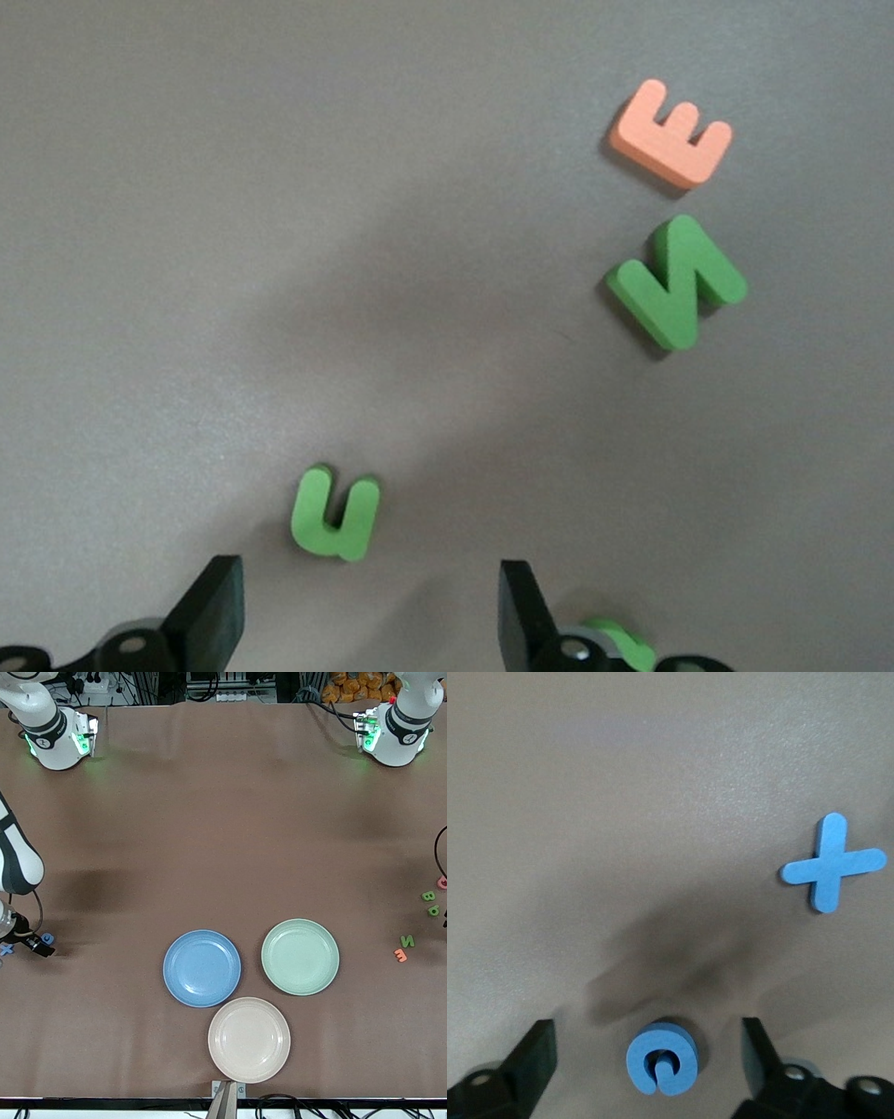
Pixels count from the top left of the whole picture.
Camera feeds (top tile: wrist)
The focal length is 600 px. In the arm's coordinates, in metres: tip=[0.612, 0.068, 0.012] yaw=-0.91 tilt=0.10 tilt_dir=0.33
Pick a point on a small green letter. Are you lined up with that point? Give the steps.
Small green letter: pixel (309, 522)
Spot straight below the gripper: (371, 580)
Offset right in the picture ~ -0.019 m
Offset up in the picture ~ 0.020 m
Picture right, in the arm's axes = (cos(yaw), sin(yaw)) = (cos(-0.91), sin(-0.91)) = (0.614, -0.790)
Picture up, in the arm's axes = (-sin(yaw), cos(yaw)) = (0.790, 0.614)
Move = offset right * picture right + offset up * picture up = -0.019 * (0.614, -0.790) + 0.020 * (0.790, 0.614) = (0.004, 0.027) m
New position = tip + move = (0.612, 0.068) + (0.004, 0.027) = (0.616, 0.095) m
Length of the move = sqrt(0.004**2 + 0.027**2) = 0.027 m
Lined up (within 0.02 m)? 0.027 >= 0.02, so no
